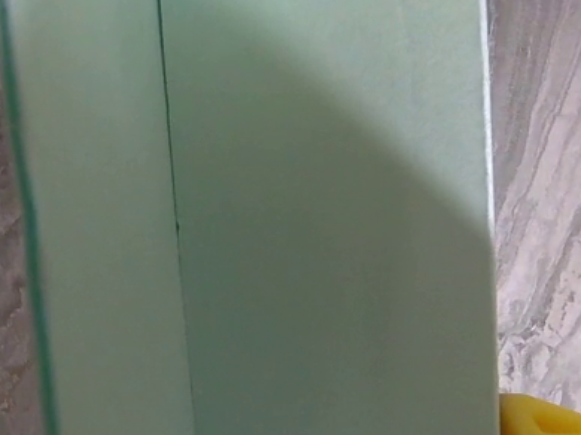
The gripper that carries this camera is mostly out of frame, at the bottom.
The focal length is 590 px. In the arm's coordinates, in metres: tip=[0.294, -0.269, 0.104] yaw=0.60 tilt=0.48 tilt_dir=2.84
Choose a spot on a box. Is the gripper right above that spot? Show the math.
Box: at (322, 230)
Where the gripper would land: (350, 433)
Error right in the picture ~ 0.003 m
Error up in the picture ~ 0.034 m
Picture right, in the arm's axes = (cos(yaw), sin(yaw)) = (cos(0.60), sin(0.60)) = (0.825, 0.565)
Picture up, in the arm's axes = (-sin(yaw), cos(yaw)) = (-0.565, 0.825)
Move = error right * picture right + error up * picture up = 0.003 * (0.825, 0.565) + 0.034 * (-0.565, 0.825) = (-0.017, 0.030) m
Target = tip + move = (0.294, -0.269) + (-0.017, 0.030) = (0.277, -0.239) m
Distance to move = sqrt((-0.017)**2 + 0.030**2) = 0.034 m
Lined up (within 0.02 m)? 0.034 >= 0.02, so no
